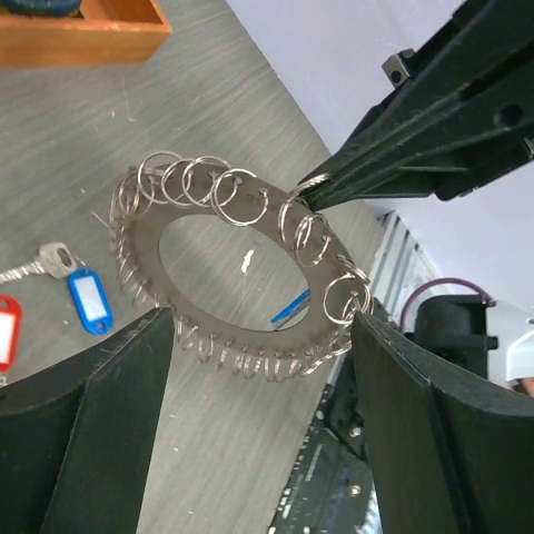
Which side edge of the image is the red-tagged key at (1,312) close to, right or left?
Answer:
Left.
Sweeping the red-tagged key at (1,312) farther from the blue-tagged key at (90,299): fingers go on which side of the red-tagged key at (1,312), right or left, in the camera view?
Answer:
Right.
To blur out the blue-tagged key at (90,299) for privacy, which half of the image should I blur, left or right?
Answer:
Left.
